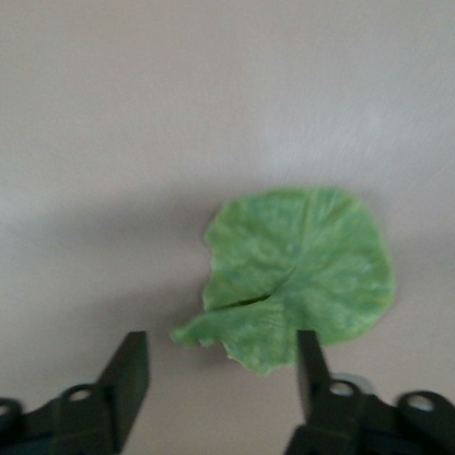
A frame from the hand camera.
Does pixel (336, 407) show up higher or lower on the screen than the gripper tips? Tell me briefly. Pixel (336, 407) is lower in the camera image.
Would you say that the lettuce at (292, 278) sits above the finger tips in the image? Yes.
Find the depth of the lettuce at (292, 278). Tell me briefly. 10.5 inches, roughly.
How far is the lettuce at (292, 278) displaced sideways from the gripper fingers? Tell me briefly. For the lettuce at (292, 278): 1.5 inches to the right.
